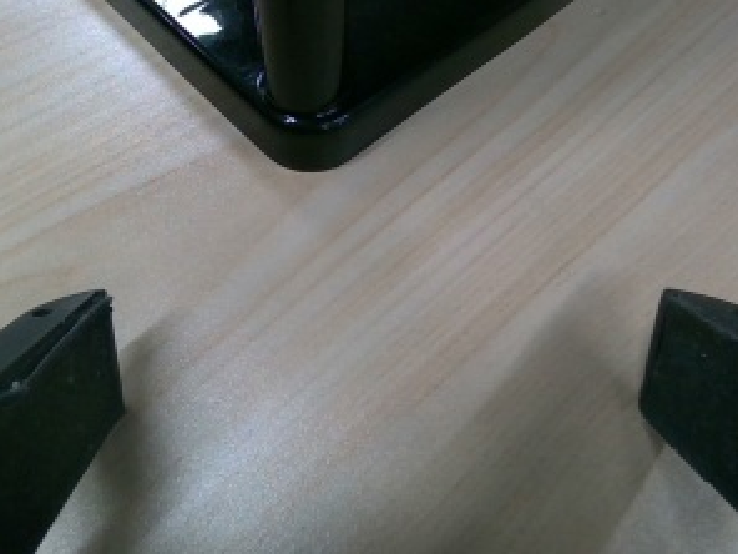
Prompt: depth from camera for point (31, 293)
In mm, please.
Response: Roughly 101 mm.

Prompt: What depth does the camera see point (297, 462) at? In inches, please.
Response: 3.6 in from the camera.

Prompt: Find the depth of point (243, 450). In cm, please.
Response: Approximately 9.2 cm.

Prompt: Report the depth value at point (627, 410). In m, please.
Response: Estimated at 0.101 m.

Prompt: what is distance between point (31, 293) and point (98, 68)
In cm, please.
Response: Straight line: 6.0 cm.

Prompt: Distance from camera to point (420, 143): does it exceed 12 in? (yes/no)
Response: no

